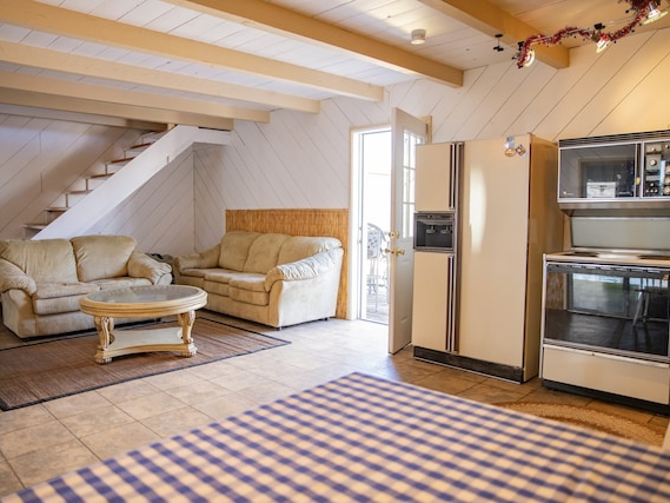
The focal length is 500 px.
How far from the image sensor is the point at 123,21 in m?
3.43

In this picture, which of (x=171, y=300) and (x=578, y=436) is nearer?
(x=578, y=436)

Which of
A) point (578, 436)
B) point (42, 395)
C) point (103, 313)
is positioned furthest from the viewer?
point (103, 313)

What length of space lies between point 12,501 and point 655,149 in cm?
358

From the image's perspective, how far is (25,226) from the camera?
6.13m

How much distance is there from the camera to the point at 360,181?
551 cm

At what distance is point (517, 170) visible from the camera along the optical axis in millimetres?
3532

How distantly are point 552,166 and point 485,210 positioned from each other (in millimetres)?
642

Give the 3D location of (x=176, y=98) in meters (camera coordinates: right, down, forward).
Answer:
(-1.80, -1.73, 5.66)

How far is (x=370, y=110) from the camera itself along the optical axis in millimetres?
5285

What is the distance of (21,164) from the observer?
6.18 meters

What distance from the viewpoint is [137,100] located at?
17.7 feet

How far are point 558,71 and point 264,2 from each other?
2.33 metres

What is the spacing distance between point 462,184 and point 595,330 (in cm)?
135

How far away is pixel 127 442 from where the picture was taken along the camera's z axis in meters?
2.61

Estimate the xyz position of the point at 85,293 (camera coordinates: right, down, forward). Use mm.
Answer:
(-2411, 409, 4795)

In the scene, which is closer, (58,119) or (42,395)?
(42,395)

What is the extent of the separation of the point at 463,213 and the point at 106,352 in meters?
2.99

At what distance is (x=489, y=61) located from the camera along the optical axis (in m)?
4.20

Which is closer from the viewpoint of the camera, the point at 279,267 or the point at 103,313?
the point at 103,313

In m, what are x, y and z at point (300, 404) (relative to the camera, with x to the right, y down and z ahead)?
(-0.07, 0.33, 1.10)

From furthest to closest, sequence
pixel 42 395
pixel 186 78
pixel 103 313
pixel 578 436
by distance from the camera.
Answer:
pixel 186 78 > pixel 103 313 > pixel 42 395 > pixel 578 436

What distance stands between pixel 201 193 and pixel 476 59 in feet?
15.9
